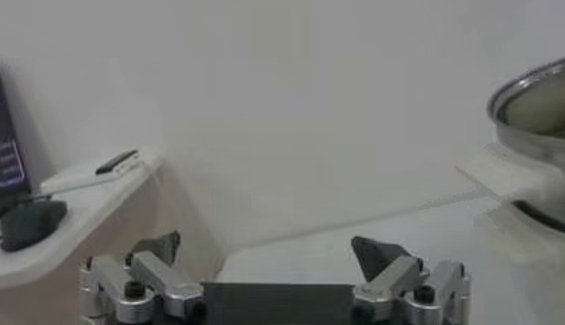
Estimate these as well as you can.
How far away does the spot at 34,52 sit from the point where this was shot, in millimetres? Answer: 730 millimeters, roughly.
Depth estimate for the spot at 243,8, please. Give it in millimetres. Answer: Close to 668 millimeters.
Tell which is farther away: the spot at 184,151 or the spot at 7,298. Answer: The spot at 7,298 is the farther one.
Estimate depth: the spot at 378,220. Give it in millimetres. Answer: About 730 millimeters from the camera.
Tell me the distance from the camera to the spot at 291,229. Give it in millimetres. Answer: The camera is 770 millimeters from the spot at 291,229.
depth of the spot at 366,142
Give it in millimetres. Answer: 710 millimeters.
